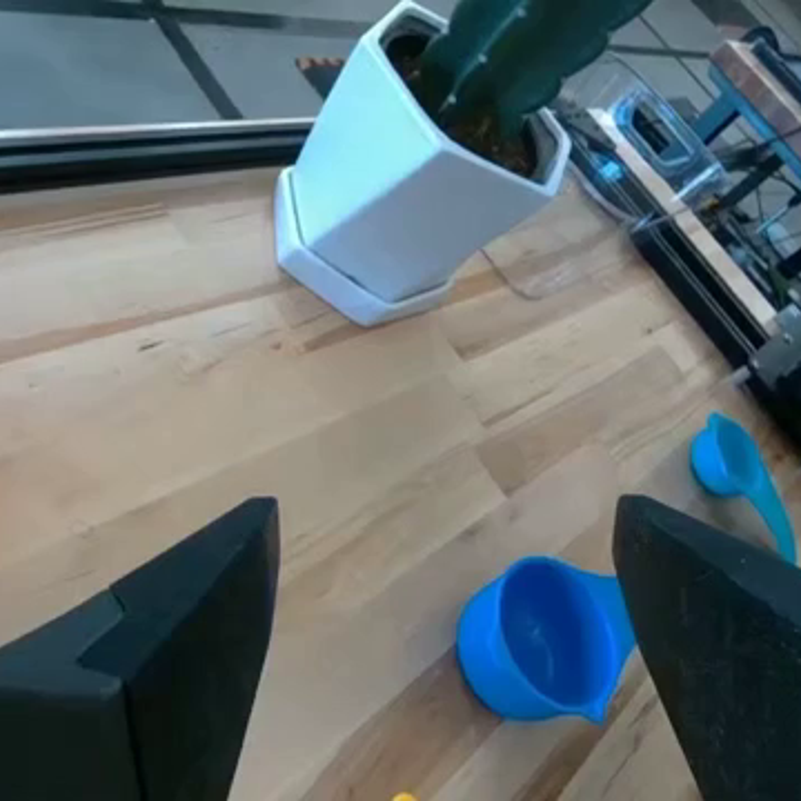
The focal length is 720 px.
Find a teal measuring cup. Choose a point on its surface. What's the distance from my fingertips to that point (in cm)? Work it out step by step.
Where the fingertips would meet: pixel (456, 532), depth ≈ 11.0 cm
Teal measuring cup: pixel (733, 466), depth ≈ 54.9 cm
Ahead = object depth − fingertip depth = 54.9 − 11.0 = 43.9 cm
Right of the fingertips ≈ 25.3 cm
Down from the fingertips ≈ 2.6 cm
Distance = √(ahead² + right² + down²) = √(43.9² + 25.3² + 2.6²) = 50.7 cm
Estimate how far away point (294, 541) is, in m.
0.353
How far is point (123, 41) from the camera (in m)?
1.886
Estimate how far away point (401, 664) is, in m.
0.348
